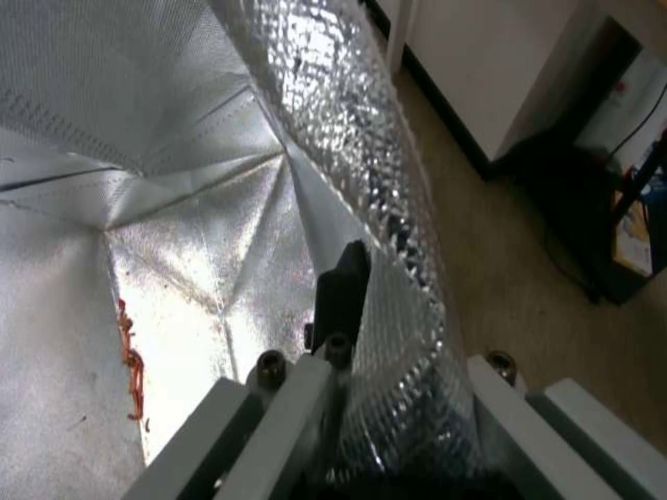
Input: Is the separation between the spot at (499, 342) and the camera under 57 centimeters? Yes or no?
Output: no
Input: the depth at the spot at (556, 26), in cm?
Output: 71.0 centimeters
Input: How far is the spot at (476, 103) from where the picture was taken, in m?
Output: 0.952 meters
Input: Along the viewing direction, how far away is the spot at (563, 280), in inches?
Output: 35.4 inches
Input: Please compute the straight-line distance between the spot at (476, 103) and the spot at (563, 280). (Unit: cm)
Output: 43.2 centimeters
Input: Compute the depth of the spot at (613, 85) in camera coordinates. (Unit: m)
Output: 0.764 meters
